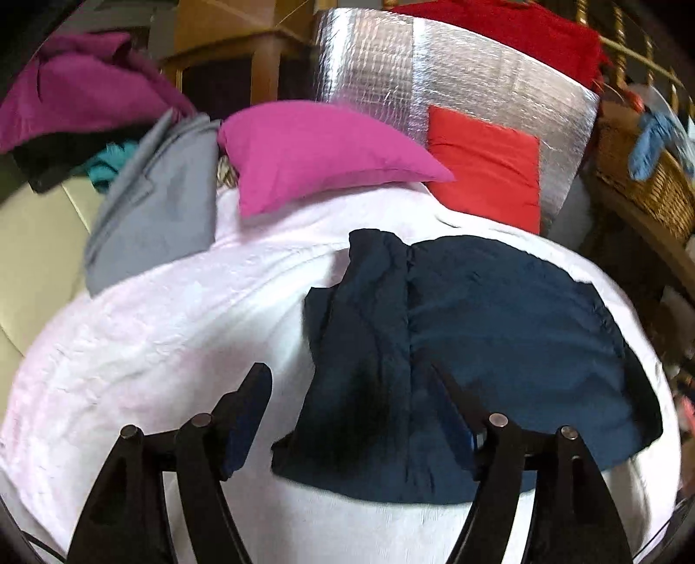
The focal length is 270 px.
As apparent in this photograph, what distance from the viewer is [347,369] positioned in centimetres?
18.1

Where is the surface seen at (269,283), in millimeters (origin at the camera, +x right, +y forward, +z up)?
(-102, 336, 19)

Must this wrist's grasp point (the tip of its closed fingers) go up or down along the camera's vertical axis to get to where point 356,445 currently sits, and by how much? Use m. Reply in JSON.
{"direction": "down", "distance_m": 0.055}

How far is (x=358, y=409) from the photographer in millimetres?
161

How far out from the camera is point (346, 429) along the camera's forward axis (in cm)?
14.9

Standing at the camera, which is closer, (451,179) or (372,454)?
(372,454)

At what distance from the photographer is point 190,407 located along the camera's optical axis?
20.3cm

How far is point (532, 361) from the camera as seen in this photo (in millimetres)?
193

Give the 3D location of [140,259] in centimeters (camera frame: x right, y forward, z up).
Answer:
(-33.9, 33.6, 6.2)

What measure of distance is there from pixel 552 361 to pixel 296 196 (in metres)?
0.381

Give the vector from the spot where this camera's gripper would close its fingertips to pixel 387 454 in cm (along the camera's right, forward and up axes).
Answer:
(2.5, 1.2, -6.1)

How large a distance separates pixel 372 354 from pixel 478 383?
8.7cm

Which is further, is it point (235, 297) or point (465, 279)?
point (235, 297)

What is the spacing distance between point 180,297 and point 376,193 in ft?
1.228

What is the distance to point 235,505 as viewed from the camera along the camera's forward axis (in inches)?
5.80

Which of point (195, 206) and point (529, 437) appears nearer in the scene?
point (529, 437)

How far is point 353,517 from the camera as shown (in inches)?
6.02

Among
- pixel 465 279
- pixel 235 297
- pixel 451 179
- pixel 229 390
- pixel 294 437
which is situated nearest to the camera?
pixel 294 437

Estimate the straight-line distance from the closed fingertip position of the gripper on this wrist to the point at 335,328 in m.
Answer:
0.085

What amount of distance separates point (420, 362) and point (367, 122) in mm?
441

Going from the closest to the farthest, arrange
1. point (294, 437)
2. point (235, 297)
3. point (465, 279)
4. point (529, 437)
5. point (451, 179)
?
point (529, 437), point (294, 437), point (465, 279), point (235, 297), point (451, 179)

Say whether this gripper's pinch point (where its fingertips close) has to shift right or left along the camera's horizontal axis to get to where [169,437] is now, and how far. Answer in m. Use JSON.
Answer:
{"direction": "left", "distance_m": 0.058}

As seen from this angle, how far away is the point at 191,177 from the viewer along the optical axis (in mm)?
394

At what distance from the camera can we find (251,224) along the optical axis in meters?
0.447

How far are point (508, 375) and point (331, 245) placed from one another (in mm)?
329

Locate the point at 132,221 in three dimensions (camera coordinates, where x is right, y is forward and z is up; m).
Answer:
(-0.366, 0.331, 0.130)

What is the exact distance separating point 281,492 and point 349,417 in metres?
0.094
